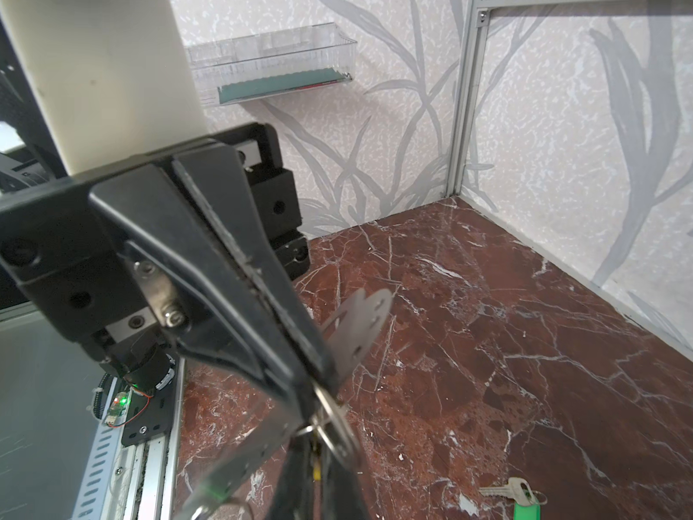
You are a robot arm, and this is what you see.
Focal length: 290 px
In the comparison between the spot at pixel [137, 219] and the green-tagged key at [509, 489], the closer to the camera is the spot at pixel [137, 219].
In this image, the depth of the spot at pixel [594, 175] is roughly 54.6 centimeters.
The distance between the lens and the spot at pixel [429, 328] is 51.7 centimeters.
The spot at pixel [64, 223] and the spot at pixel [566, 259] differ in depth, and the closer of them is the spot at pixel [64, 223].
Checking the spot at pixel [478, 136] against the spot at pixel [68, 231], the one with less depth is the spot at pixel [68, 231].
